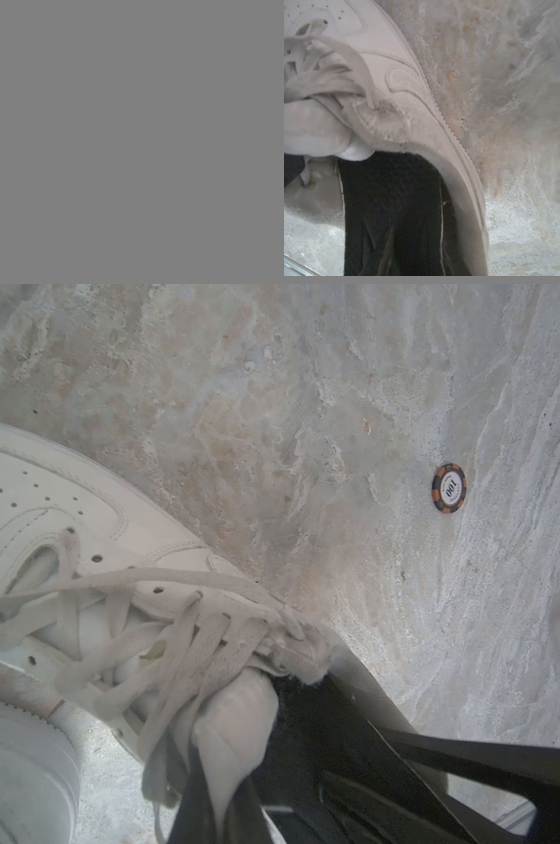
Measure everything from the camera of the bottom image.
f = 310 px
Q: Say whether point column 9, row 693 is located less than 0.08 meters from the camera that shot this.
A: Nope.
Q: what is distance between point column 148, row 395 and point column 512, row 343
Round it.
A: About 0.34 meters.
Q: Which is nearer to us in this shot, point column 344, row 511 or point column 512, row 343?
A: Point column 344, row 511.
